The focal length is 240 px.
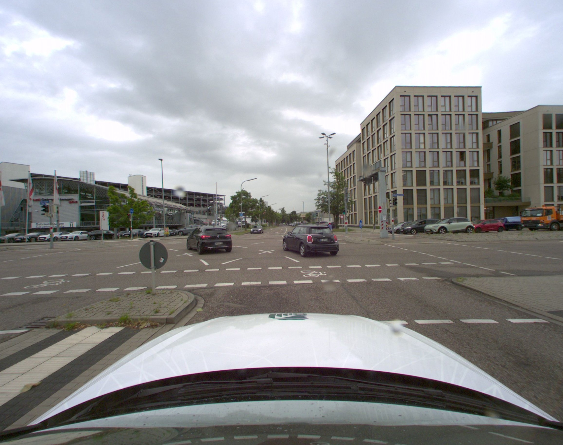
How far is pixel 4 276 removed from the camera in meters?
7.87

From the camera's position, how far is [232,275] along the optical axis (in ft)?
23.0

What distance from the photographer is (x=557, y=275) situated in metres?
6.18

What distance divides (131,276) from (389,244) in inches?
528

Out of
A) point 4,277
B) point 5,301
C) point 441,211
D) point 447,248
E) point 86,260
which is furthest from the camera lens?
point 441,211

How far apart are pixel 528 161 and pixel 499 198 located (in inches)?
375

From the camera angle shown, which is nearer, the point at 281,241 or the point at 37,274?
the point at 37,274

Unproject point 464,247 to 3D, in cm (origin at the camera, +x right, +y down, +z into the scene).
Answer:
(989, 131, 1259)

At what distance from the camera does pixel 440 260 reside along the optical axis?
895 cm

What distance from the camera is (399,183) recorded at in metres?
43.8

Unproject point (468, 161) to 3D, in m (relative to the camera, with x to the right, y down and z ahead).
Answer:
(35.77, -11.37, 44.58)

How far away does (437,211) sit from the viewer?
44.7 m

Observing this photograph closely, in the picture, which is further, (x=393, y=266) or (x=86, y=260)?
(x=86, y=260)

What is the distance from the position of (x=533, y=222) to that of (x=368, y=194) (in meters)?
33.3

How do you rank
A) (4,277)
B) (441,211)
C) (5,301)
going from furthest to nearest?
(441,211), (4,277), (5,301)

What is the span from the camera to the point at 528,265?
7732 mm

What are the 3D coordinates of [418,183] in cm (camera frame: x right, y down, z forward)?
(2591, -721, 4417)

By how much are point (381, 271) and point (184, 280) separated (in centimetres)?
583

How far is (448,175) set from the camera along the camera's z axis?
44.6 m

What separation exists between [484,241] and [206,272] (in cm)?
1682

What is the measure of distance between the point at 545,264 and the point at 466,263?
7.71 ft

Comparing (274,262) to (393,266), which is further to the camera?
(274,262)

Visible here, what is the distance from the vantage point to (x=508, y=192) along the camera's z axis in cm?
5168
